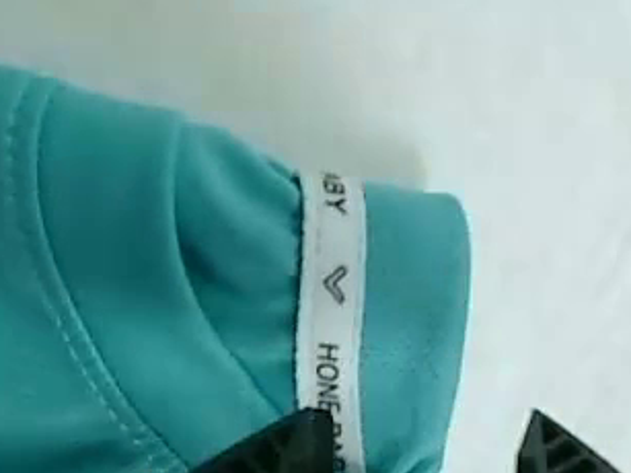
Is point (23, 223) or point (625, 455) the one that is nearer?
point (23, 223)

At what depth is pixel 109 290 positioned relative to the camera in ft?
0.48

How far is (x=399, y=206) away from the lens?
145 millimetres

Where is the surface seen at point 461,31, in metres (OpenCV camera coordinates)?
(0.025, -0.035, 0.159)

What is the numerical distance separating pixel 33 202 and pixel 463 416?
83mm

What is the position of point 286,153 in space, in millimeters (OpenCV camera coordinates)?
(-5, -14, 161)

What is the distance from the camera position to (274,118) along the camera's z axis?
160 millimetres

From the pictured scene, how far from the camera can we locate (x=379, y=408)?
0.15 metres

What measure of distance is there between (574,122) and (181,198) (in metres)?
0.07

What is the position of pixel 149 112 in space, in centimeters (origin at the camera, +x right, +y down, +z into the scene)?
(-2.5, -1.8, 14.3)

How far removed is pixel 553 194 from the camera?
0.16m

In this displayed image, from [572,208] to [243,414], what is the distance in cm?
6.9

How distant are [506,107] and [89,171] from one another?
7.0 centimetres

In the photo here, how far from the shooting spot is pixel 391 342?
0.14 meters

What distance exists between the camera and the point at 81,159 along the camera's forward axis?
0.465ft

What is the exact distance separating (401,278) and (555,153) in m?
0.04

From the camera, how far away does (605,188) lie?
0.538 feet

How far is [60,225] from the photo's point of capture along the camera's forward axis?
0.470 ft

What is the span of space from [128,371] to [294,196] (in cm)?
3.8
